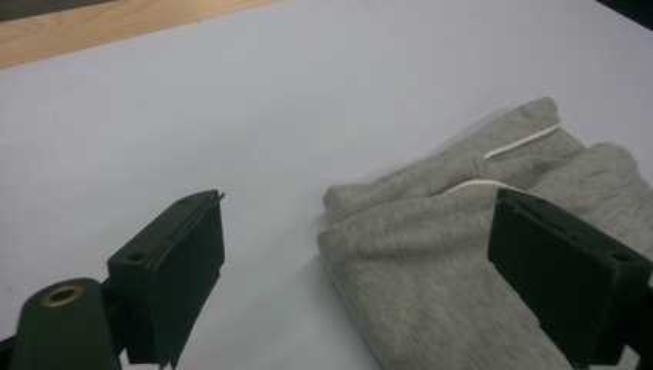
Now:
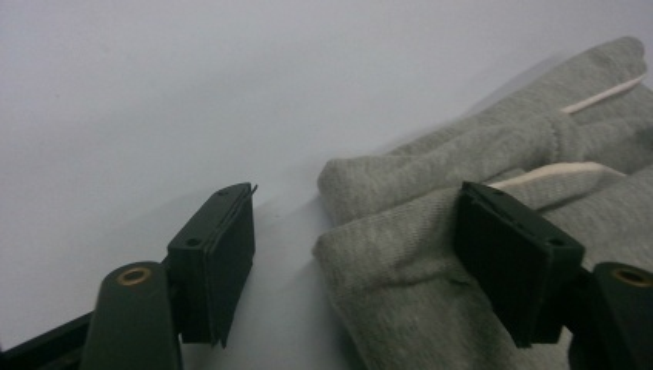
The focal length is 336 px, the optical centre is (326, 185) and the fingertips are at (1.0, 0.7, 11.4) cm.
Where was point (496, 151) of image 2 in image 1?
[438, 177]
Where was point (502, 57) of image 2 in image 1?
[460, 111]
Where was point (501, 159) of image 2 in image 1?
[441, 181]
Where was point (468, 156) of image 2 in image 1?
[419, 180]
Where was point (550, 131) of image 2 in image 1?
[471, 165]
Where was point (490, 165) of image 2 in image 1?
[435, 185]
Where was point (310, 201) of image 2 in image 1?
[318, 216]
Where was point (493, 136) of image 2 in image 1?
[437, 168]
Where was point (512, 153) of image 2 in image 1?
[448, 178]
